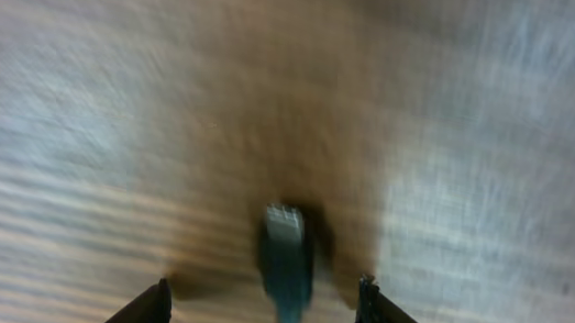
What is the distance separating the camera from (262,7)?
0.056m

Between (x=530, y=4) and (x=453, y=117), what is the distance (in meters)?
0.020

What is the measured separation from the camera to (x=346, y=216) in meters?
0.079

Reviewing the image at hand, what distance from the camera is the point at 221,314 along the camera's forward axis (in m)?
0.099

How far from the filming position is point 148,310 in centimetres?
7.5

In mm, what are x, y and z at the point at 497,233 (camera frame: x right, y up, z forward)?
(47, -16, 82)

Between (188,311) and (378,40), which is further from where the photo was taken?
(188,311)

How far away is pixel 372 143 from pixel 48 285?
9.3 cm

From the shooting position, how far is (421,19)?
57 mm

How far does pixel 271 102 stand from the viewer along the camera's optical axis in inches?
2.54

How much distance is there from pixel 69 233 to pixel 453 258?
3.63 inches

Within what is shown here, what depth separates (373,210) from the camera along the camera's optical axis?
7.8cm

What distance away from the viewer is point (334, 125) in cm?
6.7

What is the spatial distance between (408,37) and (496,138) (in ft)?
0.089

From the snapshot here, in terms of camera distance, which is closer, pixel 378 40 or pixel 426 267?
pixel 378 40

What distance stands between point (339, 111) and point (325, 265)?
0.041m

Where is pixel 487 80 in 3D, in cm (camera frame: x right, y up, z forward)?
(3.4, 1.4, 6.3)

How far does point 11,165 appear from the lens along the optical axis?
71 millimetres

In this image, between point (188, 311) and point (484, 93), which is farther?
point (188, 311)

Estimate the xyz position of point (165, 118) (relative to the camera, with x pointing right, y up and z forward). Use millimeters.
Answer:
(-23, 8, 66)
